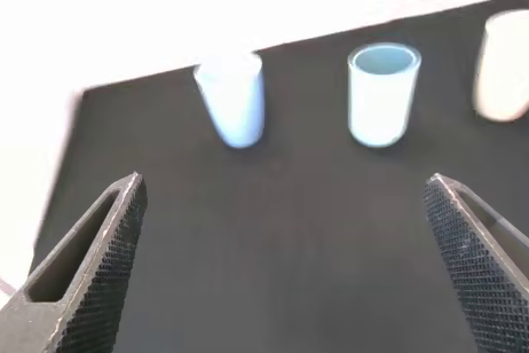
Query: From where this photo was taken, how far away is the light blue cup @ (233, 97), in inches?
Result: 17.1
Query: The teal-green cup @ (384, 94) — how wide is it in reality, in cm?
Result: 7.0
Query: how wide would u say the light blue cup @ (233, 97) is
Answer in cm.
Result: 7.4
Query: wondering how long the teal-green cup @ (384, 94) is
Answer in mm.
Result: 116
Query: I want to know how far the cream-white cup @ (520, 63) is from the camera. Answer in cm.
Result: 38.3
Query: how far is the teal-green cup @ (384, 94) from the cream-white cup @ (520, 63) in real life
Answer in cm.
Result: 14.4
